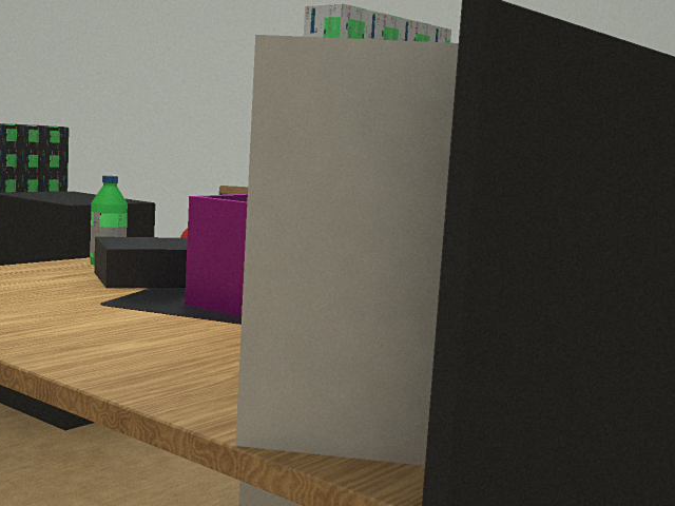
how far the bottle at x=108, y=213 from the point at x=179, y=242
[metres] It's about 0.191 metres.
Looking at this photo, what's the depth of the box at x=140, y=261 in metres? About 1.480 metres.
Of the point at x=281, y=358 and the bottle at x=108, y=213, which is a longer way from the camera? The bottle at x=108, y=213 is the more distant one.
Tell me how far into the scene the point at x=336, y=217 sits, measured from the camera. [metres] Roughly 0.747 metres.
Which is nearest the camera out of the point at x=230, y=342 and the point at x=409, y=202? The point at x=409, y=202 is the nearer one.
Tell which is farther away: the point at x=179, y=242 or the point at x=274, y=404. The point at x=179, y=242 is farther.
